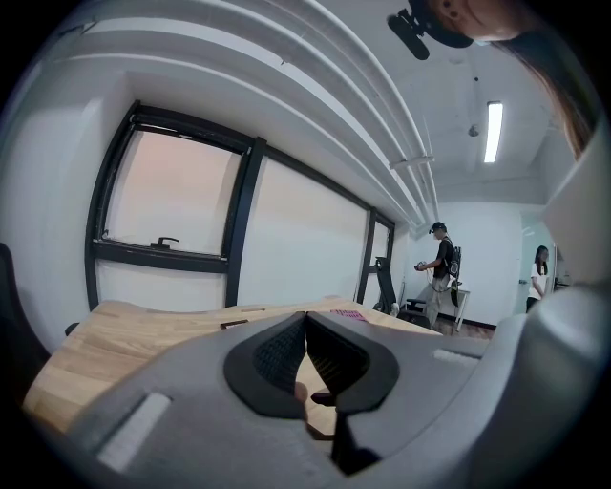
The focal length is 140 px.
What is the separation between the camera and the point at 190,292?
2.472 feet

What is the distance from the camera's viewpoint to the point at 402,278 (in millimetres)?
2375

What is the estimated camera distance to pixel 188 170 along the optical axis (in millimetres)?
697

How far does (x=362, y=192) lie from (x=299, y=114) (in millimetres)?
1103

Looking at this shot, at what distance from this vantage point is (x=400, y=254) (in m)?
2.45

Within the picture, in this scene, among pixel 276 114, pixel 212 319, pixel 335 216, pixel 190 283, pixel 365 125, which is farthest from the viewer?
pixel 335 216

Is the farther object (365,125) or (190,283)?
(365,125)

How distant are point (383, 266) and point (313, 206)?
43.44 inches

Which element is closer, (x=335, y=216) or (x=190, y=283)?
(x=190, y=283)

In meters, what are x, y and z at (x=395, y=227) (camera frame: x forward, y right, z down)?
(2.548, 1.761, -0.302)

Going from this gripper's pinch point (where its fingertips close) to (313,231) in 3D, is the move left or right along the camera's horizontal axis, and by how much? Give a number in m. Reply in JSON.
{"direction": "right", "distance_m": 0.066}

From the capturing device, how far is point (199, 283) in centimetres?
78.8

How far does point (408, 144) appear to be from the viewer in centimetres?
89.2

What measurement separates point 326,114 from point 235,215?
960 mm

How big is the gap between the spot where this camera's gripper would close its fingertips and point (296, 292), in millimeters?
1229

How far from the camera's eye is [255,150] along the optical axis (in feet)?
2.82

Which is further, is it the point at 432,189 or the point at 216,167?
the point at 432,189

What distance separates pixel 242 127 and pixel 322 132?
564 millimetres

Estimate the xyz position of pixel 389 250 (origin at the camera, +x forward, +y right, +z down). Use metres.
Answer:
(2.534, 1.617, 0.145)

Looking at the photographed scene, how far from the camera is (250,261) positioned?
988 mm

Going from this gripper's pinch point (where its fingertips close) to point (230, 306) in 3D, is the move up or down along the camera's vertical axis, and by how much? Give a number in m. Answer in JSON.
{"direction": "down", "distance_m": 0.361}

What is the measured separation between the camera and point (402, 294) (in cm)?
258.9

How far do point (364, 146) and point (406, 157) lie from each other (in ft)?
1.40

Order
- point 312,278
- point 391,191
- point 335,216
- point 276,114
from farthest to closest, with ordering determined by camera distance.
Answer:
point 391,191 → point 335,216 → point 312,278 → point 276,114

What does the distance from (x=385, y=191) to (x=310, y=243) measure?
1.18m

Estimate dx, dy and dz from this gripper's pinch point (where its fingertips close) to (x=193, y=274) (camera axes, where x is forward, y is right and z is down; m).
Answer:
(0.654, -0.716, 0.145)

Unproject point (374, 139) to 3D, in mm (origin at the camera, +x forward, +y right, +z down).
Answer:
(947, 554, -831)
